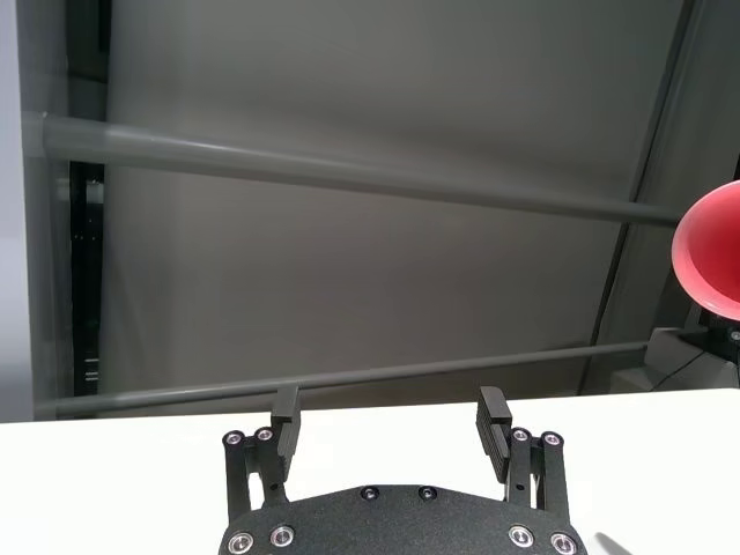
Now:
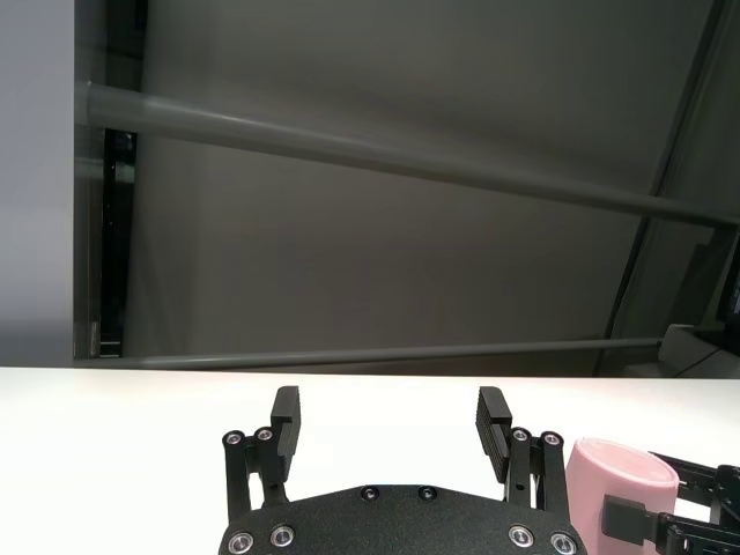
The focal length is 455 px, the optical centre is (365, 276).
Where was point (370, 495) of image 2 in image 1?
on the gripper
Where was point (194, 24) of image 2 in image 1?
[160, 47]
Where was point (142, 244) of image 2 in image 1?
[114, 273]
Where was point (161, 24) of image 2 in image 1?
[125, 48]
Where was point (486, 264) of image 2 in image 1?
[469, 276]
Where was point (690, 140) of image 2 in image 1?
[665, 144]
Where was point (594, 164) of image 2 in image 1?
[572, 172]
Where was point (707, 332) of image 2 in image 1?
[691, 335]
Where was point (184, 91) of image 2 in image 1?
[152, 115]
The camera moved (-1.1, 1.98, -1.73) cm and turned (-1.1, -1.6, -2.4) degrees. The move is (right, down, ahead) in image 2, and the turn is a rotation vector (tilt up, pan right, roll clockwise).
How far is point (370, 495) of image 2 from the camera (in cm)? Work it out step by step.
In image 1: it moves with the camera, so can't triangulate
Depth ~ 10.8 cm
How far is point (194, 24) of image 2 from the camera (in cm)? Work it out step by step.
In image 1: (160, 47)
Lens distortion: small
Corrected for the turn = (160, 47) rotated by (1.1, 1.6, 2.4) degrees = (183, 31)
Disparity in x = 183 - 194 = -11 px
Pixels from centre = 183 - 365 = -182 px
Depth = (focal length * move right - pixels from centre * move ahead) / disparity = (455 * (-1.1) - (-182) * (-1.73)) / (-11) = (-500.5 - 314.86) / (-11) = -815.36 / (-11) = 74.1 cm
